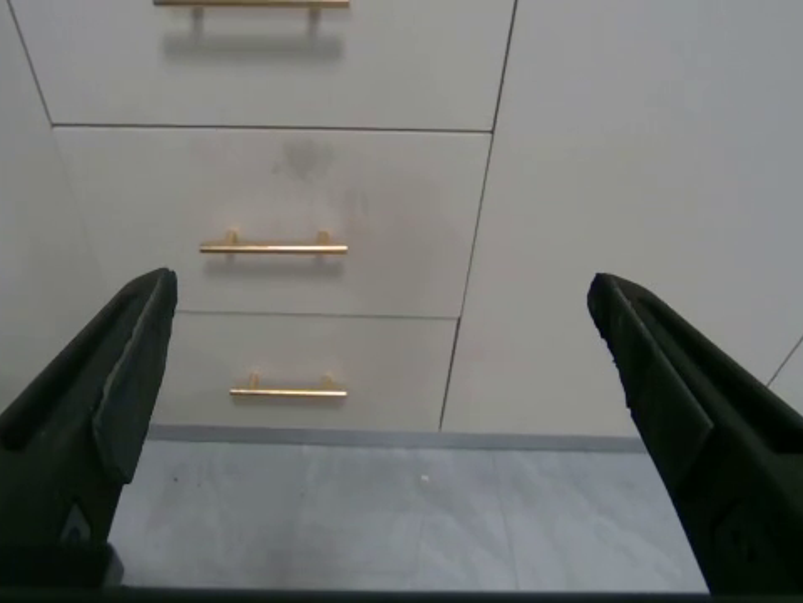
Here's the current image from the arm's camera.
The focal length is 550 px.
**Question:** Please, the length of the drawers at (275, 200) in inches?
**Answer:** 15.3 inches

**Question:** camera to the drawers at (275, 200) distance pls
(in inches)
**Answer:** 20.9 inches

